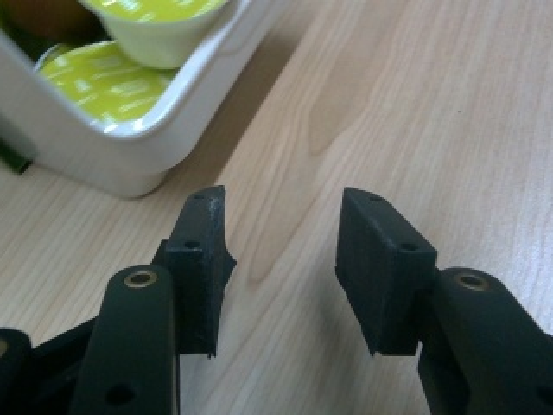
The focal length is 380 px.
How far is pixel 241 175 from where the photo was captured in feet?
0.53

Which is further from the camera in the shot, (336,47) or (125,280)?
(336,47)

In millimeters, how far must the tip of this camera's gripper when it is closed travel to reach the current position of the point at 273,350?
39

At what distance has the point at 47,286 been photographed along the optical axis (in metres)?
0.16

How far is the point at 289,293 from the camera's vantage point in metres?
0.13

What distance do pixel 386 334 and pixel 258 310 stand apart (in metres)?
0.06

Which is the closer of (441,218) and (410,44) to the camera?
(441,218)

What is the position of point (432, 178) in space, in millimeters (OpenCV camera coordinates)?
(56, -10, 139)

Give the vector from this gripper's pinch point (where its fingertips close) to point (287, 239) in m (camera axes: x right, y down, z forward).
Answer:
(0.003, 0.004, 0.027)

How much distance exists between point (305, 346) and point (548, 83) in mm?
133

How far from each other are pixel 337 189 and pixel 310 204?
12mm

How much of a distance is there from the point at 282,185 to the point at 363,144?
0.04m

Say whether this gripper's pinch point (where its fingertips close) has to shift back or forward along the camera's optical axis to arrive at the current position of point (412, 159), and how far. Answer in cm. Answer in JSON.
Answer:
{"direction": "forward", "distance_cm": 3.1}

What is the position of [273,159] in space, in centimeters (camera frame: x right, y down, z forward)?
(-0.1, -2.0, 16.1)

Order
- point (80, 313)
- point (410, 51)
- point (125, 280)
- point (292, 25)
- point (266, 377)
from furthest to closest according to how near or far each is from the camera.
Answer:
point (292, 25) > point (410, 51) > point (80, 313) > point (266, 377) > point (125, 280)

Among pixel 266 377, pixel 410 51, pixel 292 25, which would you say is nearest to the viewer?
pixel 266 377

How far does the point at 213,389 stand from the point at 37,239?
11.7 centimetres

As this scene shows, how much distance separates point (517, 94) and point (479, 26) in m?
0.04

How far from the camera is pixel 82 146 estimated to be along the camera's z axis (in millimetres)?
123

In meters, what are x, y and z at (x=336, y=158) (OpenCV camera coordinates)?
(0.024, -0.020, 0.154)

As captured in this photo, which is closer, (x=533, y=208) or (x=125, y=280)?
(x=125, y=280)

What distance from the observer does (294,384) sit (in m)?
0.12

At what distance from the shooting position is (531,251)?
11.9 centimetres

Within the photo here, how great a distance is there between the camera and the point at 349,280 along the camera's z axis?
0.318 feet

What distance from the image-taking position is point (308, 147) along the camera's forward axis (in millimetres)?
160

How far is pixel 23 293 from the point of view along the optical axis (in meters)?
0.16

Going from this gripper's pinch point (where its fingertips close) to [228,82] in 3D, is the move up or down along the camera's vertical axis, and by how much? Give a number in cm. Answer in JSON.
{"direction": "up", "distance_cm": 5.1}
